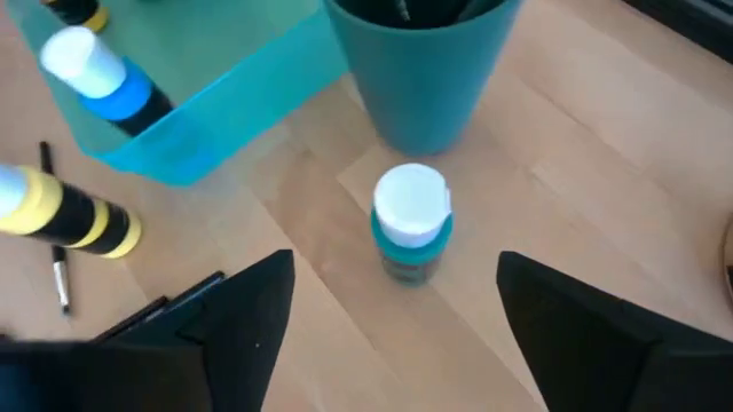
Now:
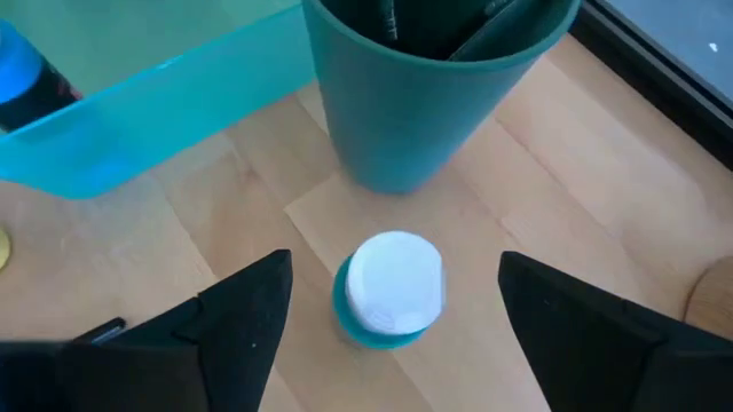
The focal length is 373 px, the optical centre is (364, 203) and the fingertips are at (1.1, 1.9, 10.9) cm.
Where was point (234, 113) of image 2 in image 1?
[288, 104]
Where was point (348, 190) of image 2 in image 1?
[388, 157]
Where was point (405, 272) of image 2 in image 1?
[415, 195]
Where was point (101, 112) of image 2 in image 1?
[189, 116]
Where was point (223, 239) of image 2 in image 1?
[291, 209]
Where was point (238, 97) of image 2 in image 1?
[290, 90]
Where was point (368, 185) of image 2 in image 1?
[404, 151]
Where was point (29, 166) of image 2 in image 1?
[148, 162]
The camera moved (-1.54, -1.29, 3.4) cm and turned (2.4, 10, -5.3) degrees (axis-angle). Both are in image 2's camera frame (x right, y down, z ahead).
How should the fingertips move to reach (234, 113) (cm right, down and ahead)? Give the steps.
In image 1: (288, 104)
Lens distortion: small
Corrected for the turn = (288, 104) rotated by (-2.4, -10, 5.3) degrees = (228, 106)
Shift in y = 106 − 113 = -7 px, too small to triangulate
Depth ≈ 21.2 cm
Right of the camera = (x − centre x) × depth ÷ focal length = (234 − 364) × 21.2 ÷ 373 = -7.4 cm
Down from the camera = (y − centre y) × depth ÷ focal length = (113 − 203) × 21.2 ÷ 373 = -5.1 cm
Offset = (right, down, depth) − fingertips = (-7.4, -5.1, 21.2) − (1.1, 1.9, 10.9) = (-8.5, -7.0, 10.3) cm
Between the fingers? no
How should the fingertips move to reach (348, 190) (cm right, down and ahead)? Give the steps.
In image 1: (388, 157)
Lens distortion: small
Corrected for the turn = (388, 157) rotated by (-2.4, -10, 5.3) degrees = (326, 172)
Shift in x = 326 − 348 = -22 px
Pixels from centre = 326 − 364 = -38 px
Depth = (focal length × move right − pixels from centre × move ahead) ÷ shift = (373 × (-1.54) − (-38) × 3.4) ÷ (-22) = (-574.42 − (-129.2)) ÷ (-22) = -445.22 ÷ (-22) = 20.2 cm
Right of the camera = (x − centre x) × depth ÷ focal length = (348 − 364) × 20.2 ÷ 373 = -0.9 cm
Down from the camera = (y − centre y) × depth ÷ focal length = (190 − 203) × 20.2 ÷ 373 = -0.7 cm
Offset = (right, down, depth) − fingertips = (-0.9, -0.7, 20.2) − (1.1, 1.9, 10.9) = (-2.0, -2.6, 9.3) cm
Between the fingers? no
